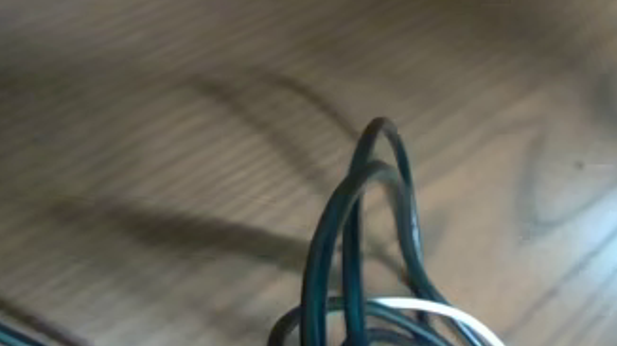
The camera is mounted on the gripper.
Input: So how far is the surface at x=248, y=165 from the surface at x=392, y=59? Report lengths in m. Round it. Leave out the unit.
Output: 0.09
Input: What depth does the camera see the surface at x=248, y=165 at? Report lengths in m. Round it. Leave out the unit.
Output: 0.23
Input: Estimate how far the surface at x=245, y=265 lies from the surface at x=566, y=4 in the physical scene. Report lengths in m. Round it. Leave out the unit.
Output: 0.25
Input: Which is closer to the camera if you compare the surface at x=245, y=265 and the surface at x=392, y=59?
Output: surface at x=245, y=265
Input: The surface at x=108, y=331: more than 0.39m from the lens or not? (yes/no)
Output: No
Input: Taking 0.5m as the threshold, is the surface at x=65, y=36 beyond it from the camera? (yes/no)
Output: No
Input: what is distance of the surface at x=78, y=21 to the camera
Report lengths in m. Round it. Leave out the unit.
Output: 0.21
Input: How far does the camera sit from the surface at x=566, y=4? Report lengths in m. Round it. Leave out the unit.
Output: 0.34
